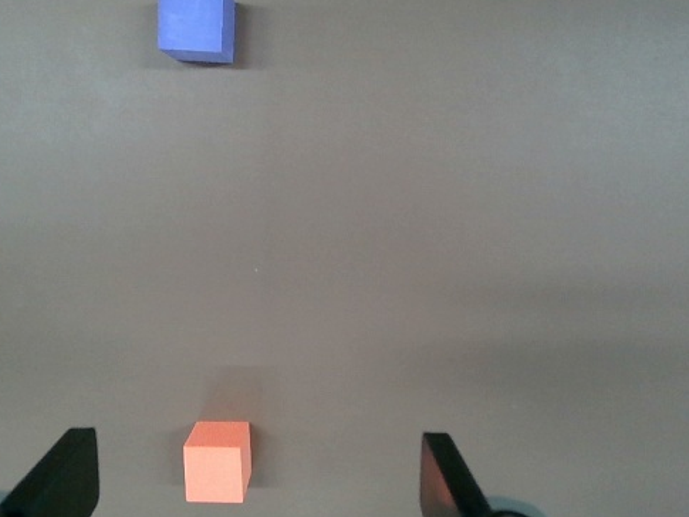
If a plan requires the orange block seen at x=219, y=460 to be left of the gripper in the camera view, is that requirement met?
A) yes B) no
A) yes
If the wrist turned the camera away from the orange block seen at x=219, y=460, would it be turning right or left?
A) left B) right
B) right
